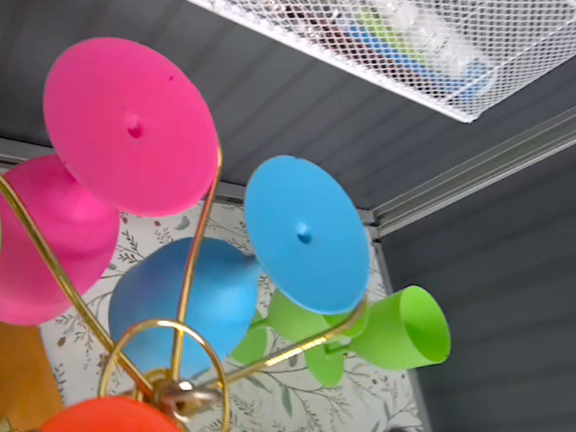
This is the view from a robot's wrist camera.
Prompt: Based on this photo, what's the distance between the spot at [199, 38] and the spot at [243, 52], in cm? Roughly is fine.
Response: 5 cm

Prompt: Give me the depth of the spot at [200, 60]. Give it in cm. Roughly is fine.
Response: 47 cm

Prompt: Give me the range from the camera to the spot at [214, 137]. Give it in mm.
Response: 210 mm

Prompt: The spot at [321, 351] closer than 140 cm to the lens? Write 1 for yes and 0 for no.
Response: 1

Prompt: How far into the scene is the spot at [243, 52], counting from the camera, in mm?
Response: 473 mm

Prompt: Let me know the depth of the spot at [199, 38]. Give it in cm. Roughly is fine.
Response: 44 cm

